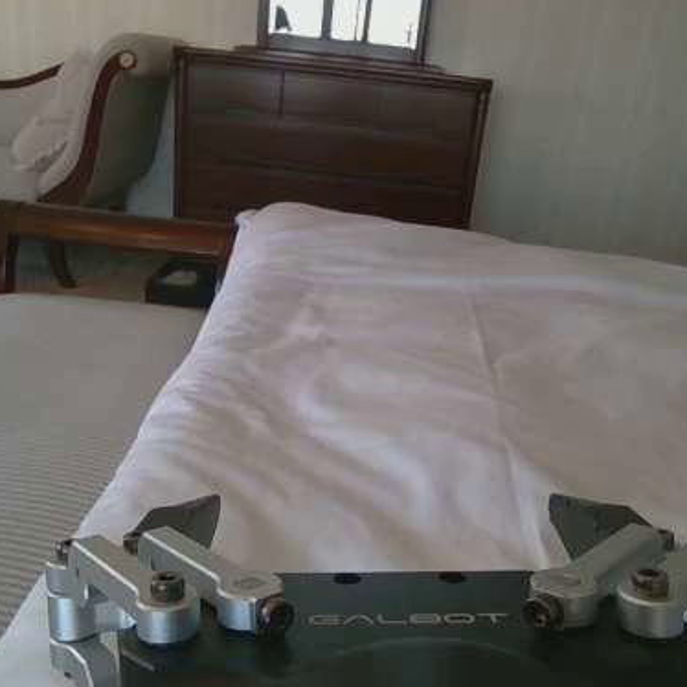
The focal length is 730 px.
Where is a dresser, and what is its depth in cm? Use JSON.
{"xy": [320, 131], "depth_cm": 262.3}
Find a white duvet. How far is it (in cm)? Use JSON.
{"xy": [386, 397], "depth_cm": 64.3}
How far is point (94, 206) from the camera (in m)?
2.624
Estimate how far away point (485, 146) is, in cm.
309.0
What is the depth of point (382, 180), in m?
2.675
